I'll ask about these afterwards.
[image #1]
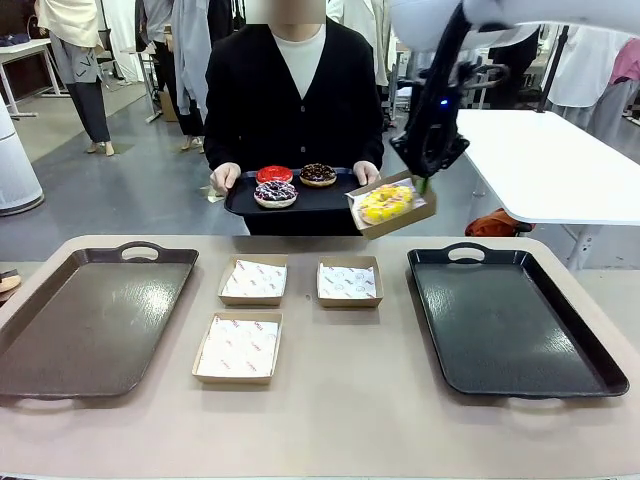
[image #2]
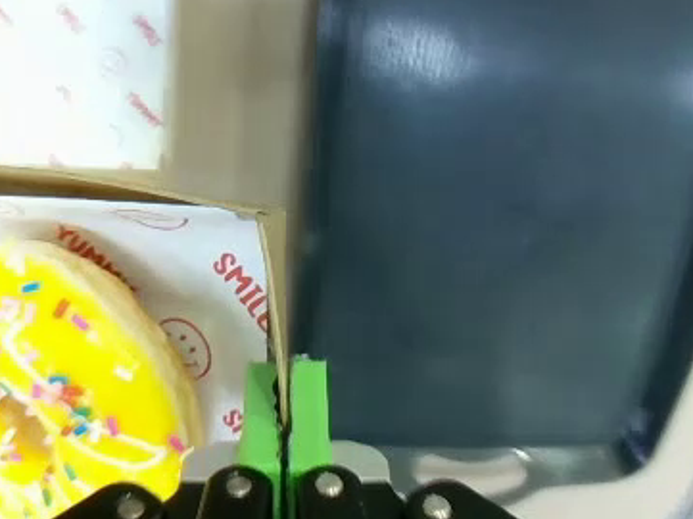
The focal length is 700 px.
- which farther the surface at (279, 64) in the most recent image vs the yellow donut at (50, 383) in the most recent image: the surface at (279, 64) in the most recent image
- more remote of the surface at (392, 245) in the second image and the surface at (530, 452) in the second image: the surface at (530, 452) in the second image
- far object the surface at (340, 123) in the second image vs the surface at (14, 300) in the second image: the surface at (340, 123) in the second image
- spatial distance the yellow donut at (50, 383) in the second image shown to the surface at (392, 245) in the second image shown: 29.0 centimetres
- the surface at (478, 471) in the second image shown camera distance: 48.9 centimetres
